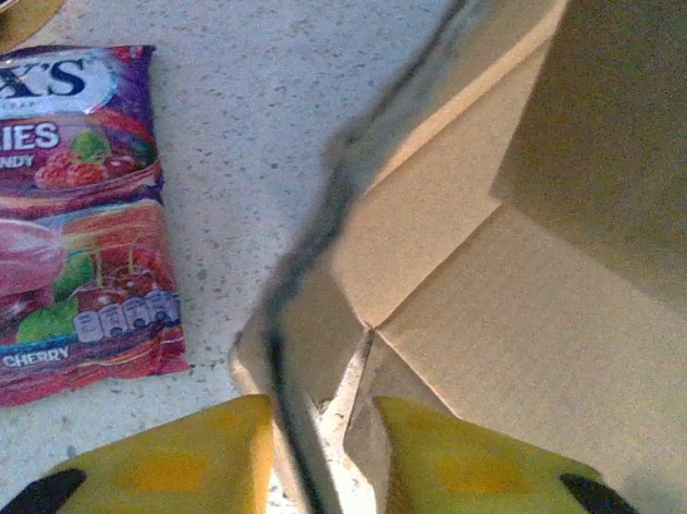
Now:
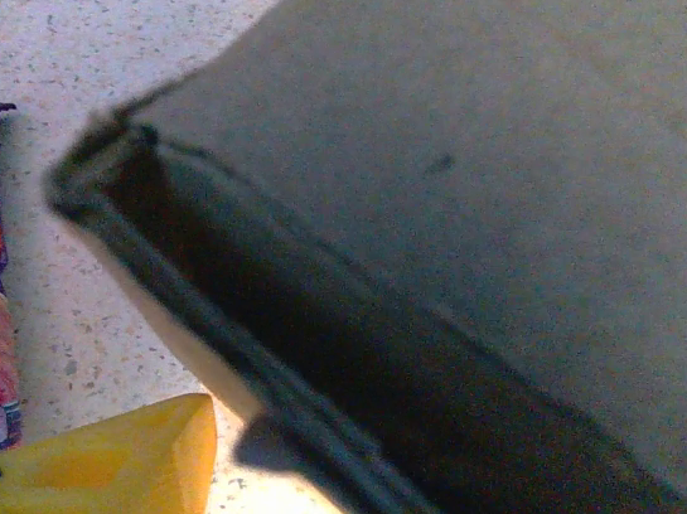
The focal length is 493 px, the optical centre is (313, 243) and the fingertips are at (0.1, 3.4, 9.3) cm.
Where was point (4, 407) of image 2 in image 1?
[172, 295]
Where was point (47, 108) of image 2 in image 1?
[179, 53]
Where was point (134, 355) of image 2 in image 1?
[253, 271]
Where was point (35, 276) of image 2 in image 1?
[172, 197]
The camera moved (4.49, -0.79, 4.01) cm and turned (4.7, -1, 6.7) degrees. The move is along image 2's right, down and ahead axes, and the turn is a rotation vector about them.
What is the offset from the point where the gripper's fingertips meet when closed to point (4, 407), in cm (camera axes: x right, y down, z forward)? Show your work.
Match in image 1: (172, 295)
Lens distortion: small
Corrected for the turn = (172, 295) rotated by (-4.7, 1, -6.7) degrees = (189, 352)
Shift in x = 189 - 4 = 185 px
Pixels from centre = 189 - 313 = -124 px
Depth = (focal length * move right - pixels from centre * move ahead) / shift = (493 * 4.49 - (-124) * 4.01) / 185 = (2213.57 - (-497.24)) / 185 = 2710.81 / 185 = 14.7 cm
Right of the camera ≈ -9.4 cm
Down from the camera ≈ 4.9 cm
Offset = (right, down, depth) - fingertips = (-9.4, 4.9, 14.7) - (0.1, 3.4, 9.3) = (-9.5, 1.5, 5.4) cm
Between the fingers? no
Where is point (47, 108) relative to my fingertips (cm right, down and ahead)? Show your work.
Match in image 1: (179, 53)
Lens distortion: small
Corrected for the turn = (179, 53) rotated by (-4.7, 1, -6.7) degrees = (173, 115)
Shift in x = 173 - 47 = 126 px
Pixels from centre = 173 - 313 = -140 px
Depth = (focal length * move right - pixels from centre * move ahead) / shift = (493 * 4.49 - (-140) * 4.01) / 126 = (2213.57 - (-561.4)) / 126 = 2774.97 / 126 = 22.0 cm
Right of the camera ≈ -12.1 cm
Down from the camera ≈ -6.1 cm
Offset = (right, down, depth) - fingertips = (-12.1, -6.1, 22.0) - (0.1, 3.4, 9.3) = (-12.2, -9.5, 12.7) cm
Between the fingers? no
